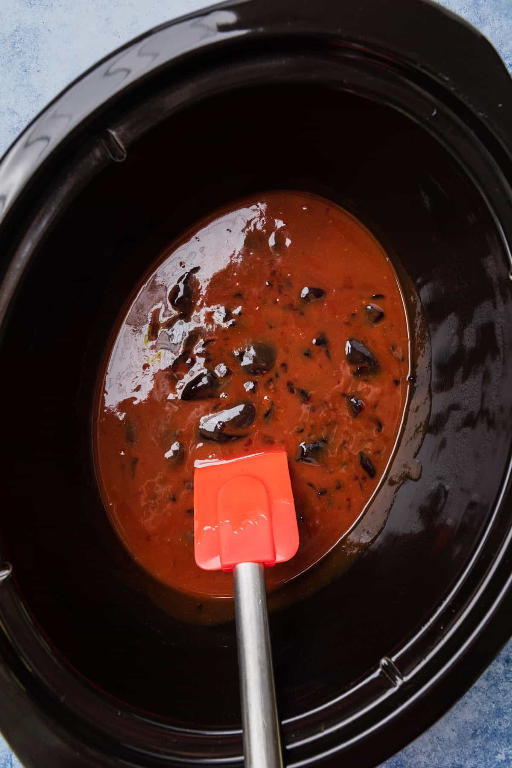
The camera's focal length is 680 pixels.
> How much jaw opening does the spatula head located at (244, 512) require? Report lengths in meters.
0.056 meters
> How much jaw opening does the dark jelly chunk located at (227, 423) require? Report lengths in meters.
0.018 meters
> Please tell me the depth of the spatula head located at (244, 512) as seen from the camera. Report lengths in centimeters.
35.5 centimeters
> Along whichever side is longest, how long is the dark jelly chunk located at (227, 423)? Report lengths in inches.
1.3 inches
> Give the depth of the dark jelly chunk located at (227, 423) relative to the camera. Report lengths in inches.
15.3 inches
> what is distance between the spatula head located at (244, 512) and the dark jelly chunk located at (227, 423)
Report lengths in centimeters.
5.6 centimeters
